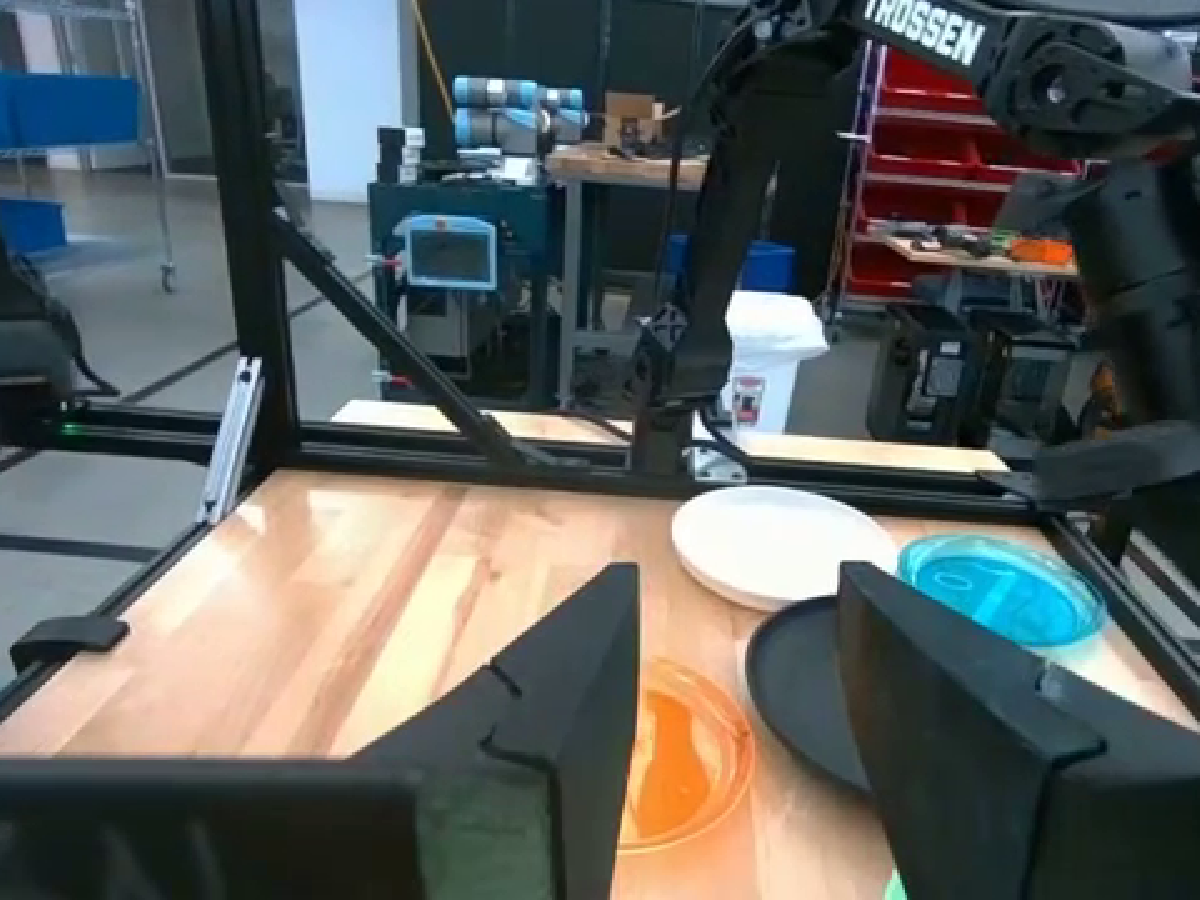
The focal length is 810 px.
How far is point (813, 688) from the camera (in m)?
0.516
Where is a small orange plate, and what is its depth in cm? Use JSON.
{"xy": [693, 758], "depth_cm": 46.1}
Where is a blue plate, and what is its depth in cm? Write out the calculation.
Position in the image: (998, 583)
Endpoints: (919, 542), (1095, 631)
Size in the image = √((1095 − 919)² + (631 − 542)²) = 197 px
Real size ≈ 15.0 cm
Distance from the camera = focal length × real size ÷ size in the image = 810 × 15.0 ÷ 197 = 61.7 cm
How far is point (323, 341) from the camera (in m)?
3.529
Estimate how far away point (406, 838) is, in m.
0.035
